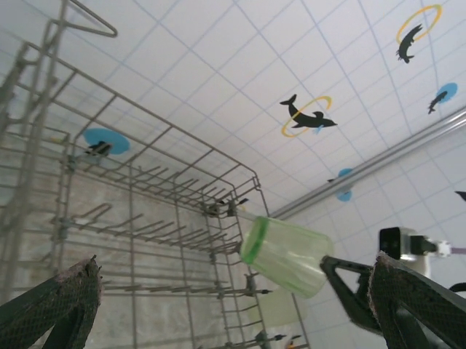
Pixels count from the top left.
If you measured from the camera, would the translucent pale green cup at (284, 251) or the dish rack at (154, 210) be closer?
the translucent pale green cup
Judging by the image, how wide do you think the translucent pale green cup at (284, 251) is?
approx. 9.1 cm
